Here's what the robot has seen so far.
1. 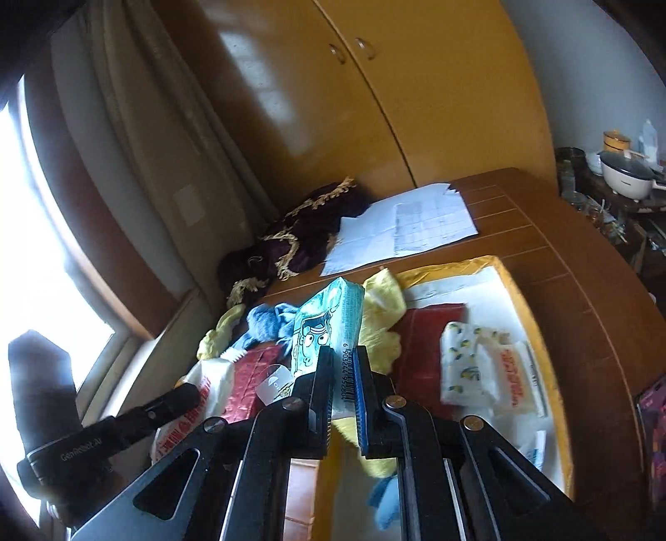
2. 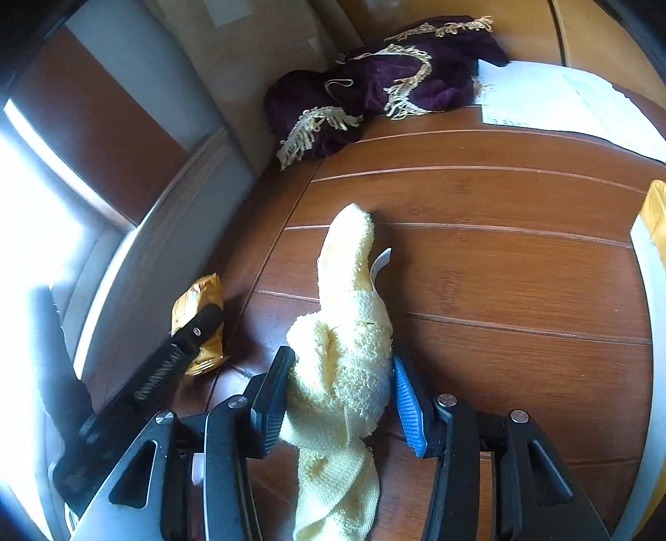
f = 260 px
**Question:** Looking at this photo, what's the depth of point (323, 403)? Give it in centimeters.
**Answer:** That's 9.3 cm.

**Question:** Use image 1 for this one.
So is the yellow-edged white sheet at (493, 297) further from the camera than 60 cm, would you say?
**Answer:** nope

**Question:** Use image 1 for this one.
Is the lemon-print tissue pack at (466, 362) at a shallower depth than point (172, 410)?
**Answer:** nope

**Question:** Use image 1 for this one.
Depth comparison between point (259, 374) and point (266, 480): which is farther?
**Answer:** Point (259, 374) sits farther back.

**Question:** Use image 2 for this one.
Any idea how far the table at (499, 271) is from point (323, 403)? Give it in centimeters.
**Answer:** Around 11.2 cm.

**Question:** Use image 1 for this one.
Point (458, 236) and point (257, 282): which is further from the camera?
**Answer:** point (257, 282)

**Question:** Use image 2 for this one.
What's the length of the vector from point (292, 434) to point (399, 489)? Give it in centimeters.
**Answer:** Estimated: 5.9 cm.

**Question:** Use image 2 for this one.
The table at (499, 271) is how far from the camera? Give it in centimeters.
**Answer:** It's about 12.1 cm away.

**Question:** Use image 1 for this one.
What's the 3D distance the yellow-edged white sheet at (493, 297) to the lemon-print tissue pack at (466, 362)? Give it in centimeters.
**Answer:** Around 10.6 cm.

